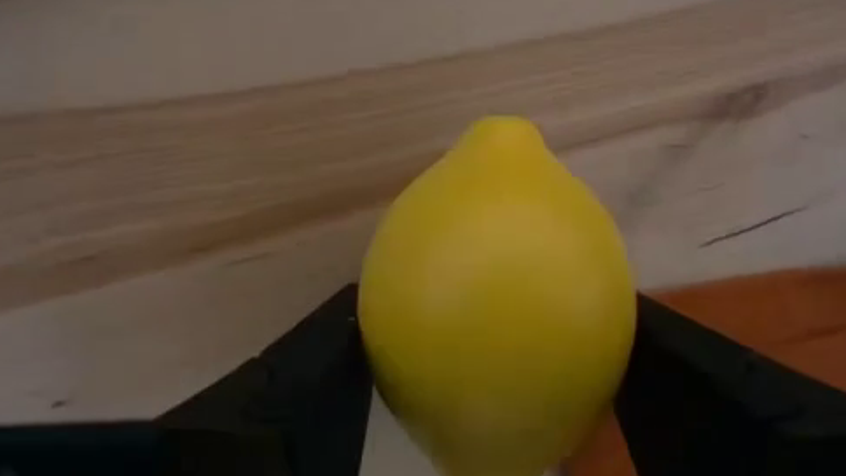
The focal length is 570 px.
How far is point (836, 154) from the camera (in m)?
0.13
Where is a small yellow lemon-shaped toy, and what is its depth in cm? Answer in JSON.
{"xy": [495, 296], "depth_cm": 7.8}
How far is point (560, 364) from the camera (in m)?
0.08
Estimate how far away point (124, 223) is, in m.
0.10
